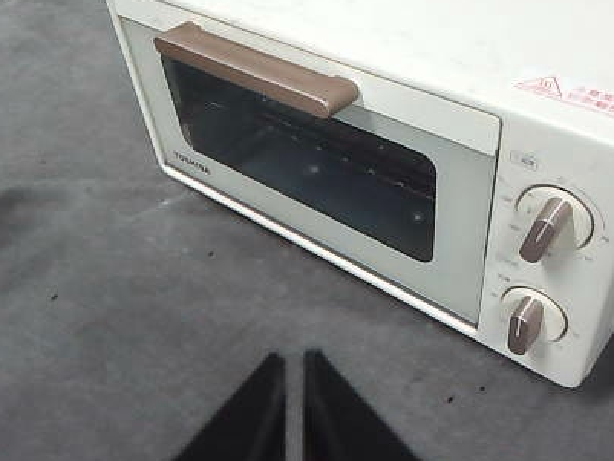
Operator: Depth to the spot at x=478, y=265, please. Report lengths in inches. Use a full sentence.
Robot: The estimated depth of the spot at x=478, y=265 from the camera is 15.5 in.
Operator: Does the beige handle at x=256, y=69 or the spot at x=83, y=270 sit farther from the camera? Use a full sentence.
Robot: As for the beige handle at x=256, y=69 and the spot at x=83, y=270, the farther away is the spot at x=83, y=270.
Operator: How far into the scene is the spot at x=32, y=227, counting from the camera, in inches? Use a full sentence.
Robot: The z-distance from the camera to the spot at x=32, y=227 is 22.9 in.
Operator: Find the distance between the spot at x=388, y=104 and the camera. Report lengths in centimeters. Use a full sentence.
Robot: Measured from the camera, the spot at x=388, y=104 is 35.7 cm away.
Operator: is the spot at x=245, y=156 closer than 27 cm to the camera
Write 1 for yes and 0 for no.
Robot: 0
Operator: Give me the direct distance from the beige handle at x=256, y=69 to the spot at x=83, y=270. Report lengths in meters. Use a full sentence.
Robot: Going straight from the beige handle at x=256, y=69 to the spot at x=83, y=270 covers 0.251 m.
